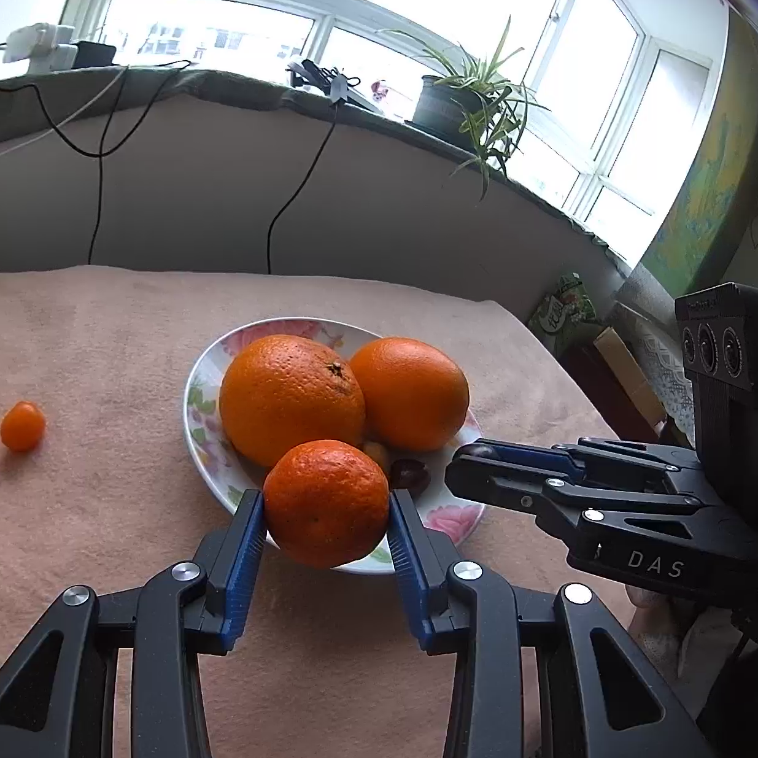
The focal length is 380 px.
Q1. I need the actual distance from the flowered white plate at (196,412) to the tangerine at (327,504), not the on-screen one. Reply in plain English.
A1. Straight-line distance, the flowered white plate at (196,412) to the tangerine at (327,504): 0.100 meters.

Q2. From this vantage point, how far off is the kumquat at (23,425)? Use a full sentence.
A2. From the viewpoint of this photo, the kumquat at (23,425) is 0.149 meters away.

Q3. What depth does the camera see the tangerine at (327,504) at? Use a full sentence.
A3. The range from the camera to the tangerine at (327,504) is 0.103 meters.

Q4. I'm trying to tell which is farther from the camera, the curved windowsill at (210,86) or the potted plant at (475,98). Use a full sentence.
A4. Depth comparison of the curved windowsill at (210,86) and the potted plant at (475,98): the farther is the potted plant.

